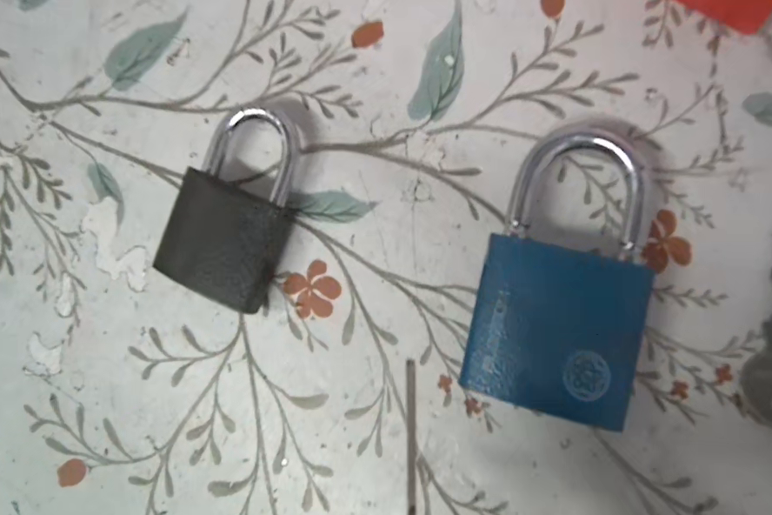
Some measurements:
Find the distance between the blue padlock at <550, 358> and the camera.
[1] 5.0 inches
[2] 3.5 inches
[1] 5.0 inches

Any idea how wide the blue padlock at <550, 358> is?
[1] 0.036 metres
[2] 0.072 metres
[1] 0.036 metres

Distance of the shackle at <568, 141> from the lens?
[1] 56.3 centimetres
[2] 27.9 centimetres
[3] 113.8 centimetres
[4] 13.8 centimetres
[4] 13.8 centimetres

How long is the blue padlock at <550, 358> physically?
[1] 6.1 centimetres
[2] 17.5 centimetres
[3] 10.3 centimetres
[1] 6.1 centimetres

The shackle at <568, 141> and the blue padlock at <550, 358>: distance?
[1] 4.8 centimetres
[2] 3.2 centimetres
[1] 4.8 centimetres

